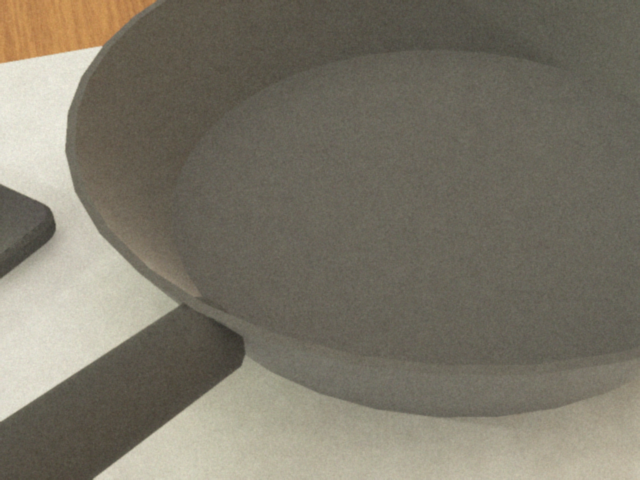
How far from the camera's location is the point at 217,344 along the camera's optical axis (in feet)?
0.772

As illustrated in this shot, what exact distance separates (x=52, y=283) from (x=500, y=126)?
17.0 cm

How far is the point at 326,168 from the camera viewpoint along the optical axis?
34.7 cm

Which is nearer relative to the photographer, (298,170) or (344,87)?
(298,170)

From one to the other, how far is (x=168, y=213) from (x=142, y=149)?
0.024 meters

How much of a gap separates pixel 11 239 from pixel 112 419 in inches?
4.98

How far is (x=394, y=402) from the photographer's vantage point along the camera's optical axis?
10.13 inches

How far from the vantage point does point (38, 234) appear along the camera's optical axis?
12.66 inches

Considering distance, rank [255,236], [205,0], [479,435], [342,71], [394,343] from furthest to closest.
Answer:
[342,71], [205,0], [255,236], [394,343], [479,435]

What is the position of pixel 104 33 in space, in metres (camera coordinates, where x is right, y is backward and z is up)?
(-0.377, -1.708, 0.361)

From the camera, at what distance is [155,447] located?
0.263 m

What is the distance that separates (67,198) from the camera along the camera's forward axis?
0.346 meters

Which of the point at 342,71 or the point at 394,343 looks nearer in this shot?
the point at 394,343

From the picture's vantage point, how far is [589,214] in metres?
0.323

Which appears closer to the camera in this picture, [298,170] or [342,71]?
[298,170]

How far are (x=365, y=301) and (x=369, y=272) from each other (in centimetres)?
1.3

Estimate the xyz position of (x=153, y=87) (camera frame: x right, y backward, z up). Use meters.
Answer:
(-0.059, -0.349, 0.054)

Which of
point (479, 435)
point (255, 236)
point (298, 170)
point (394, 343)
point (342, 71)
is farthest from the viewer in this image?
point (342, 71)

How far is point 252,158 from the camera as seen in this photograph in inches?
13.91

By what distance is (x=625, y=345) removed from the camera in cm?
27.9

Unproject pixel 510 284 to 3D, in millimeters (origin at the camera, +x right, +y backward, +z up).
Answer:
(58, -300, -14)

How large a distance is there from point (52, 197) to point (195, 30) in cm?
8.3

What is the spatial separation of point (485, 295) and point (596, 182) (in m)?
0.070
